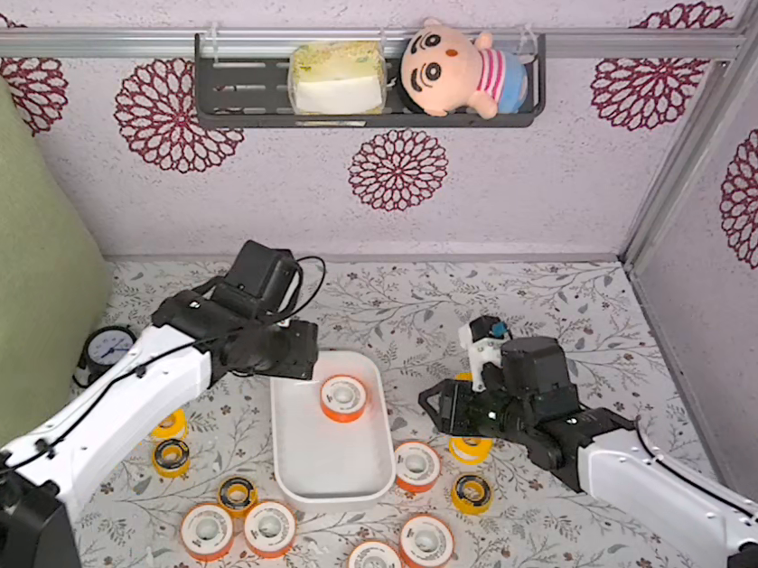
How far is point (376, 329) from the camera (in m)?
1.137
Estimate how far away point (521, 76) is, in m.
0.891
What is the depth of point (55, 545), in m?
0.461
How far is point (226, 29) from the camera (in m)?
0.949
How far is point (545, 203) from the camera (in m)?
1.211
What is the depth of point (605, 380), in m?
1.069
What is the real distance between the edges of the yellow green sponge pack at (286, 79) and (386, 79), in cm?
13.6
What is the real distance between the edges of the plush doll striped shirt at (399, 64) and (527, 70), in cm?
17.4
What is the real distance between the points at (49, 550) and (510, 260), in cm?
102.0
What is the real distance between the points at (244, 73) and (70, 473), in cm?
64.7
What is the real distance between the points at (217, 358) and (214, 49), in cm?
54.0
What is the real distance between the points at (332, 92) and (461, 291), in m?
0.455
